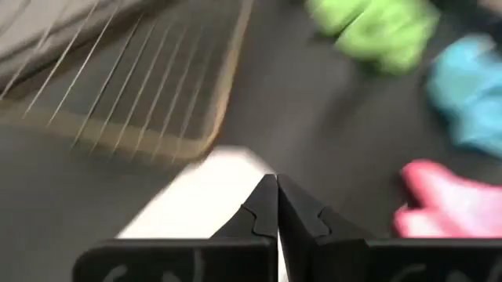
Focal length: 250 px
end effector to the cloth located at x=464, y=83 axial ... 30.5 cm.
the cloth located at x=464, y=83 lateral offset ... Right 31.9 cm.
